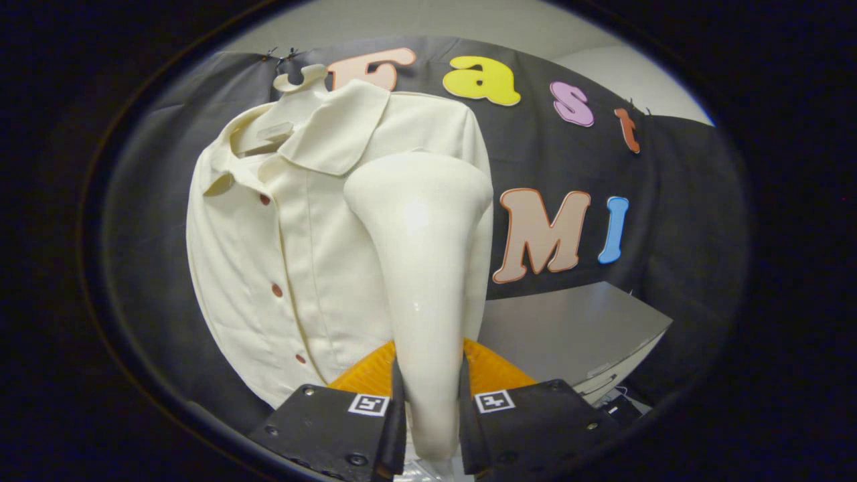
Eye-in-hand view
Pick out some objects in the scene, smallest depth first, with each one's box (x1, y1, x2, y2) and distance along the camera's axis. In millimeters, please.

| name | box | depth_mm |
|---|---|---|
| white button jacket | [186, 80, 493, 408] | 170 |
| gray box | [478, 282, 672, 392] | 325 |
| blue letter | [598, 196, 629, 264] | 603 |
| yellow letter | [493, 188, 591, 284] | 609 |

